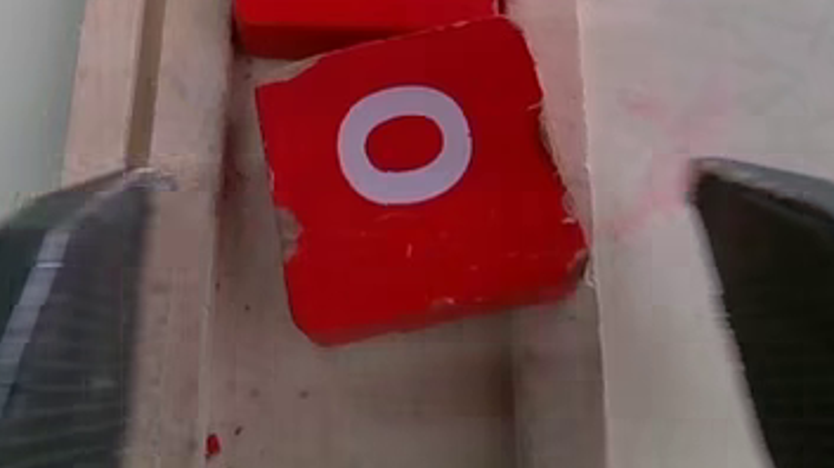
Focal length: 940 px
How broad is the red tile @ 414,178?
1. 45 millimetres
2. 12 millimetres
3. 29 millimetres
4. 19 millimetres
3

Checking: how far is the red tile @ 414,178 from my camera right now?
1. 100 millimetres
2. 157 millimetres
1

